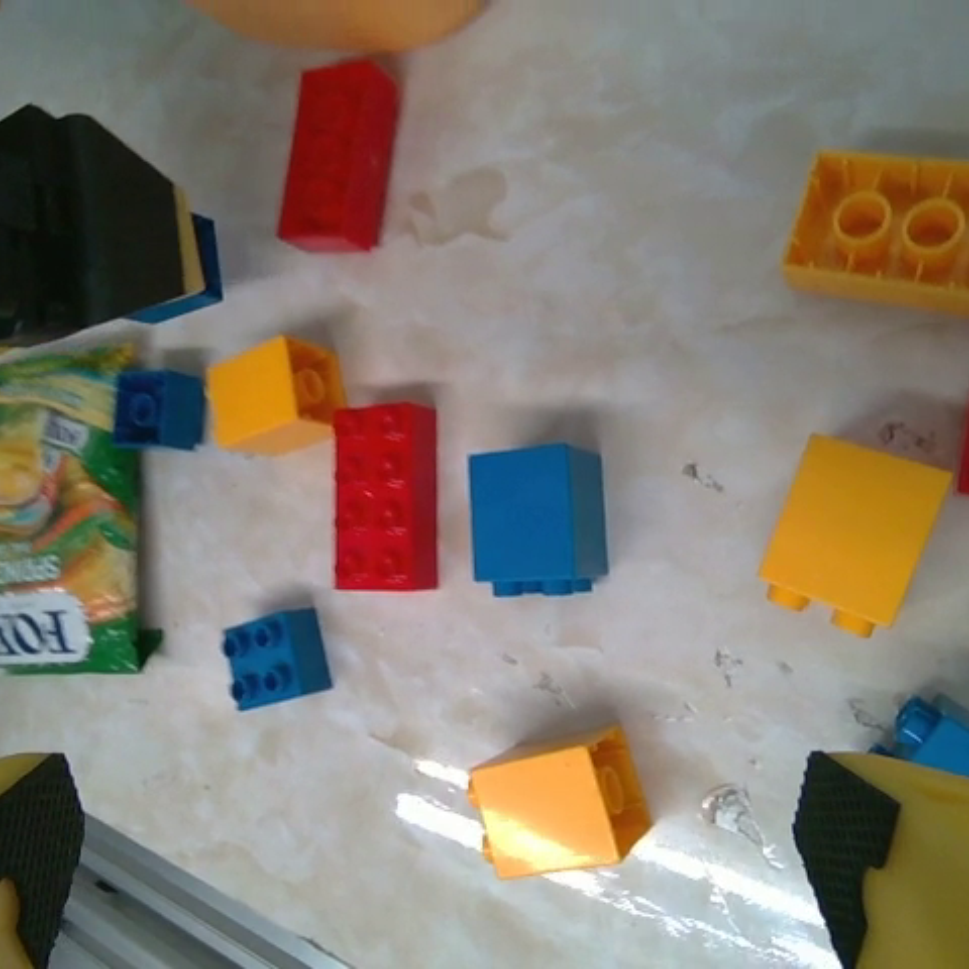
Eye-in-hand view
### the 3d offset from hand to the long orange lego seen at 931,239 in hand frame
Right by 12.4 centimetres; up by 4.4 centimetres; forward by 13.6 centimetres

